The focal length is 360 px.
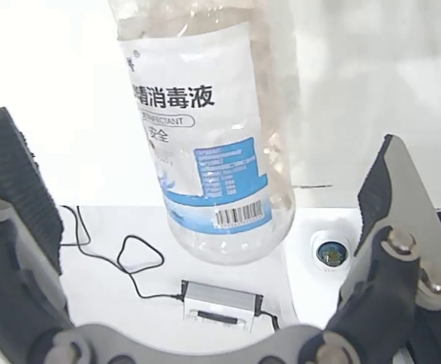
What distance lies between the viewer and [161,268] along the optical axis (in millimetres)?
1313

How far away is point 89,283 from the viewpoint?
4.702 ft

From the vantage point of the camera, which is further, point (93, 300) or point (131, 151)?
point (93, 300)

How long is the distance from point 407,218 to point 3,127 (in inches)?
4.44

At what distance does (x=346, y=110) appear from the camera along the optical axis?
0.19 metres

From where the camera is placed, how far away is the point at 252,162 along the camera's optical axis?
14.6 centimetres

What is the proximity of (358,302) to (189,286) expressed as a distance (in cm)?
131.4

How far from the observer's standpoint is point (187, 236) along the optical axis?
0.18 m

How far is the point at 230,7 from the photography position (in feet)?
0.38

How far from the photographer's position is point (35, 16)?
180 mm

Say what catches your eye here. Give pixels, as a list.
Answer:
- clear bottle [191, 43]

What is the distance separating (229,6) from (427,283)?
98 mm

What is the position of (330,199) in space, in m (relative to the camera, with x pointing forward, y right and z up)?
(0.230, 0.069, -0.010)

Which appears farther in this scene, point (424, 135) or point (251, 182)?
point (424, 135)

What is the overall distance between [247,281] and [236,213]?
3.863 ft

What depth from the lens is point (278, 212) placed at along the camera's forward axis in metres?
0.17

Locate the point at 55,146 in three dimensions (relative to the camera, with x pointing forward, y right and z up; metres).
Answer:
(0.239, -0.113, 0.023)

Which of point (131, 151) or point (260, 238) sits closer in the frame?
point (260, 238)
